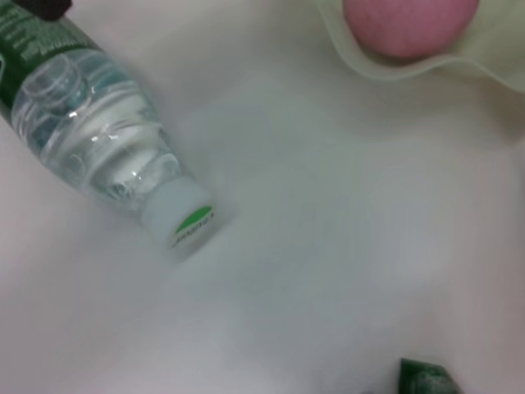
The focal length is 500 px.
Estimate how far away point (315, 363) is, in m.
0.221
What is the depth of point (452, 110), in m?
0.259
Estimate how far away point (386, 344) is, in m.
0.221
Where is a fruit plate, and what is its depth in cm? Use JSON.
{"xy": [489, 49], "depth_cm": 26.7}
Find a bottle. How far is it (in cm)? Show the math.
Pixel: (86, 119)
Edges: (52, 171), (134, 82)
Apparent size = √((134 − 52)² + (171 − 82)²) = 121 px
True size ≈ 5.5 cm
Depth = focal length × true size ÷ apparent size = 500 × 5.5 ÷ 121 = 22.7 cm
